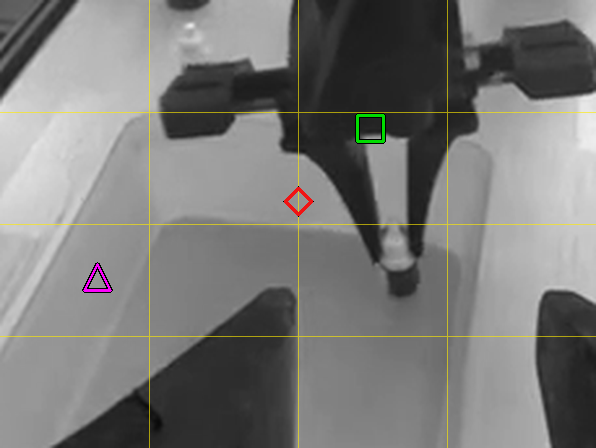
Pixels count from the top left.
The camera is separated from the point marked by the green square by 31.3cm.
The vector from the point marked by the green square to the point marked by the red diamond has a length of 15.7cm.
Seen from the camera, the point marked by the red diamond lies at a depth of 46.6cm.
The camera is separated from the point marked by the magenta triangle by 41.1cm.
